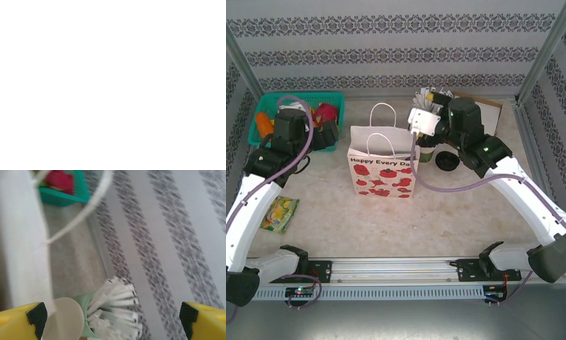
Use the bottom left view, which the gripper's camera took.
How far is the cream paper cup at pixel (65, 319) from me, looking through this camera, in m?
The cream paper cup at pixel (65, 319) sits about 0.289 metres away.

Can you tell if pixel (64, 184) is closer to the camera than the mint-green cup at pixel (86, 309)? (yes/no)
No.

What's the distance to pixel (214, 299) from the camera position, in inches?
Maybe 16.8 inches.

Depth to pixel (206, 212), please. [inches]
16.2 inches or so.

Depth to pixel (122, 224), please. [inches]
22.4 inches or so.

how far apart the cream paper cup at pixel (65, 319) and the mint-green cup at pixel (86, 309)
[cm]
roughly 4.8 centimetres

